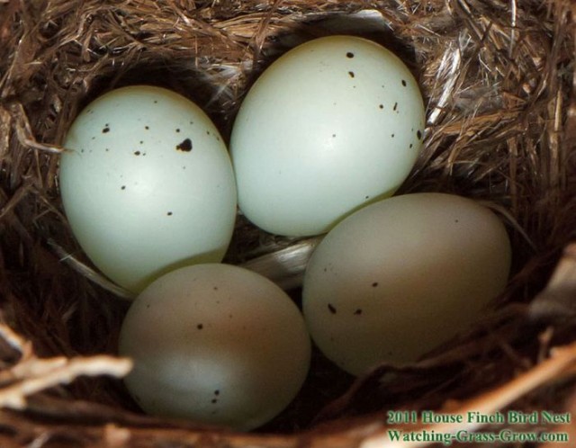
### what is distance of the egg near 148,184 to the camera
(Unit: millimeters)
88 mm

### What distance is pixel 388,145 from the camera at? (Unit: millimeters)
91 mm

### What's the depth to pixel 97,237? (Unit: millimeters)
89 mm

